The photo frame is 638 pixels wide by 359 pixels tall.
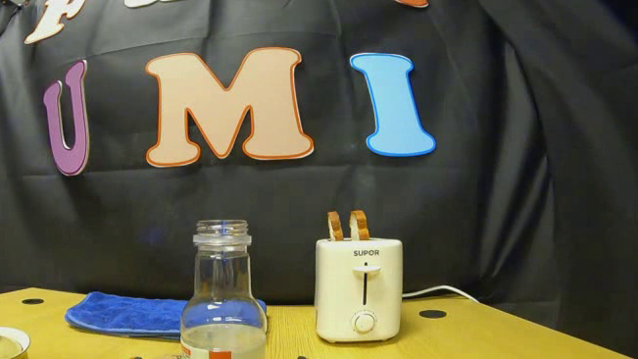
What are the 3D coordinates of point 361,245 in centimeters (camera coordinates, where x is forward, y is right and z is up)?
(40.0, 5.8, -9.5)

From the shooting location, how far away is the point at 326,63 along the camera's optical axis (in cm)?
67.9

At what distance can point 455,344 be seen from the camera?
35.5 centimetres

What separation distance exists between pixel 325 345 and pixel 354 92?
55.9 centimetres

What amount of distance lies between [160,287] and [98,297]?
150mm

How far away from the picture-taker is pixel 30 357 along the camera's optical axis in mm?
199

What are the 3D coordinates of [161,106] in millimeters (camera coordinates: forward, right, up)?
(635, -345, 204)

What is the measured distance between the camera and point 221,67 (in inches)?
25.98

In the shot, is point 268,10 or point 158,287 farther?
point 268,10

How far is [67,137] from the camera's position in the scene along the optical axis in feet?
1.940

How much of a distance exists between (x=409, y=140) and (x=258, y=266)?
0.442 meters

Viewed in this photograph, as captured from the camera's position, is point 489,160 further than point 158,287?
Yes

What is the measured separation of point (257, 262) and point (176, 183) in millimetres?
256

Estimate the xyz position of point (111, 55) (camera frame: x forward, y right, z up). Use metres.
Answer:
(0.647, -0.513, 0.414)

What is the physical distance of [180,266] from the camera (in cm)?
58.9

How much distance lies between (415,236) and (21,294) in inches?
38.38

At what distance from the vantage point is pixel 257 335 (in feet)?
0.563

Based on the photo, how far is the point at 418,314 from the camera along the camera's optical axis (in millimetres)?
518

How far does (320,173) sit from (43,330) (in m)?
0.618

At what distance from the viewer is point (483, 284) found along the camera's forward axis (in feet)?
2.096
